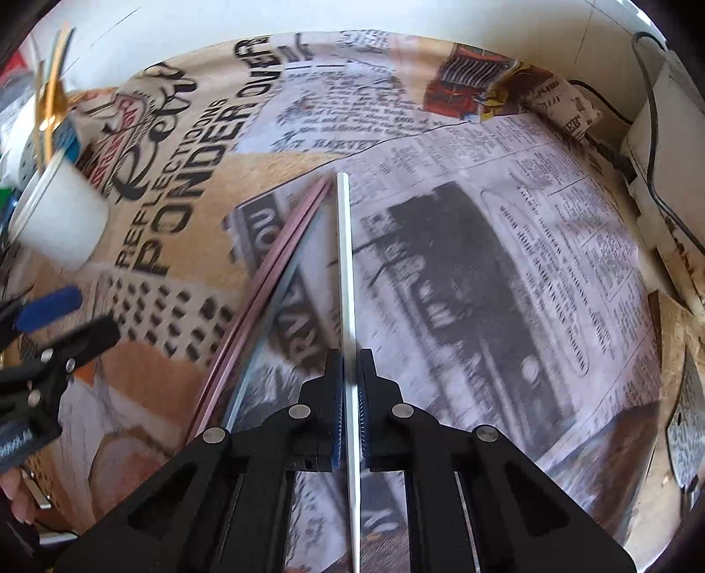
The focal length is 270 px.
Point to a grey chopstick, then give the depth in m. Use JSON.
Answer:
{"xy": [282, 291], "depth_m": 0.143}

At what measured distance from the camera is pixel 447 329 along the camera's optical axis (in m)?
0.128

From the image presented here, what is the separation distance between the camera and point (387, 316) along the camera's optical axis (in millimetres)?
133

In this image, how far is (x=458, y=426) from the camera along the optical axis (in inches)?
4.45

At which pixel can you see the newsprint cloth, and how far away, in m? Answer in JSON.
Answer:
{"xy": [507, 229], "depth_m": 0.144}

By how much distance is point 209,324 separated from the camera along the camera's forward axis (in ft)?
0.461

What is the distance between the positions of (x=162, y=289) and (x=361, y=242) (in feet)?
0.432

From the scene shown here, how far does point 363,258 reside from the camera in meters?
0.144

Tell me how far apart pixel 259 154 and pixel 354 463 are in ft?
0.694

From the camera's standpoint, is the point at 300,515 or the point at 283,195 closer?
the point at 300,515

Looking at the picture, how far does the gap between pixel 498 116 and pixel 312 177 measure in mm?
191

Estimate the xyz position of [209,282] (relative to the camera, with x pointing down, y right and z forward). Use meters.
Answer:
(-0.005, -0.081, 0.149)

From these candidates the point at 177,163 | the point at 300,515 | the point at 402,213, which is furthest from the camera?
the point at 177,163

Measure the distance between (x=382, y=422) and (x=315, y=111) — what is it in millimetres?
231

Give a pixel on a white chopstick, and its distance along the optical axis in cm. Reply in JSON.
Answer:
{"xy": [346, 273], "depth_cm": 14.1}

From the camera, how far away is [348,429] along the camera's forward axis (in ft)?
0.388

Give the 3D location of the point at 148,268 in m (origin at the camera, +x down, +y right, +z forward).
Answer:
(-0.017, -0.140, 0.158)

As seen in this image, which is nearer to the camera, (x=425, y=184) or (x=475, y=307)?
(x=475, y=307)

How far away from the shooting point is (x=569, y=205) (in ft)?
0.492

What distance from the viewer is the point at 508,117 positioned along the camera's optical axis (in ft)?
0.618
